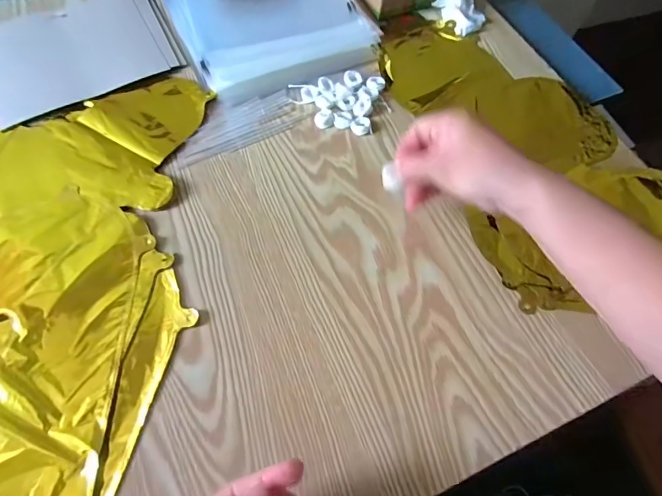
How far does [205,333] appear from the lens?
366 mm

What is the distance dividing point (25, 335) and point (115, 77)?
307mm

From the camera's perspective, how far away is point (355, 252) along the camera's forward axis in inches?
15.80

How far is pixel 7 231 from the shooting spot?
1.320 ft

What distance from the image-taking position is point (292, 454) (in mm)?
330

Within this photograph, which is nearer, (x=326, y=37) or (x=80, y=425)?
(x=80, y=425)

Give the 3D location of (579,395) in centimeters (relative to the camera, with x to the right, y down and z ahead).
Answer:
(20.4, 12.0, 35.0)

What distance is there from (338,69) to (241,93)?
12.1 centimetres

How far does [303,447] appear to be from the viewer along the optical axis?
332mm

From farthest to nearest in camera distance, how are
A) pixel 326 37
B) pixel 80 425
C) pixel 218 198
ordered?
pixel 326 37 → pixel 218 198 → pixel 80 425

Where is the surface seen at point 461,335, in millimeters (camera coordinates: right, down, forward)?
(113, 75, 368)

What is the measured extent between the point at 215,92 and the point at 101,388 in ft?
1.053

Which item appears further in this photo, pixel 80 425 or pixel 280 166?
pixel 280 166

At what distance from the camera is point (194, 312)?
37.3 cm

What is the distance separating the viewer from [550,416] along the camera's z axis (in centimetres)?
34.3

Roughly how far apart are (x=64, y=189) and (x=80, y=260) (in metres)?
0.090

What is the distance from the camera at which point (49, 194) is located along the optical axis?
421 millimetres

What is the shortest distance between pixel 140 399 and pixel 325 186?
0.834 feet

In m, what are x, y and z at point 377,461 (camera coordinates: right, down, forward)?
(0.036, 0.161, 0.328)

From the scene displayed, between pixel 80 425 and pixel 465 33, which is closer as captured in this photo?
pixel 80 425

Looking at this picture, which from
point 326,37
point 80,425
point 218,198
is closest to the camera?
point 80,425

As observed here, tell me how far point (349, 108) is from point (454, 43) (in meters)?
0.181

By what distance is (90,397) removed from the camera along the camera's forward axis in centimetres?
34.1
